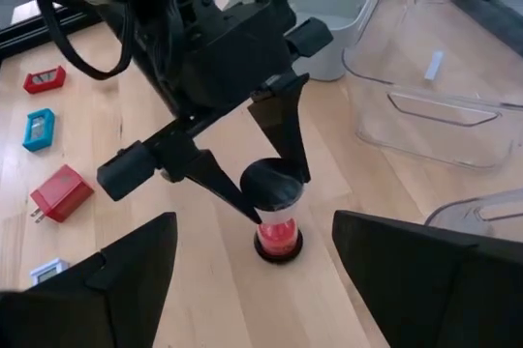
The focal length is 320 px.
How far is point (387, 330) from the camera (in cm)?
8.1
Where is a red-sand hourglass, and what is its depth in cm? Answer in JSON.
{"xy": [272, 185], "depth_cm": 22.6}
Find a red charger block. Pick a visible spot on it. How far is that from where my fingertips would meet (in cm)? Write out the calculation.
Where the fingertips would meet: pixel (259, 227), depth: about 10.9 cm
Red charger block: pixel (63, 192), depth: about 36.8 cm
Ahead = object depth - fingertip depth = 36.8 - 10.9 = 25.9 cm
Right of the fingertips: about -20.4 cm
Down from the fingertips: about 0.4 cm
Total distance = sqrt(ahead^2 + right^2 + down^2) = sqrt(25.9^2 + (-20.4)^2 + 0.4^2) = 33.0 cm
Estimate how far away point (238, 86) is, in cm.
15.8
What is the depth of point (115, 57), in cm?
52.3
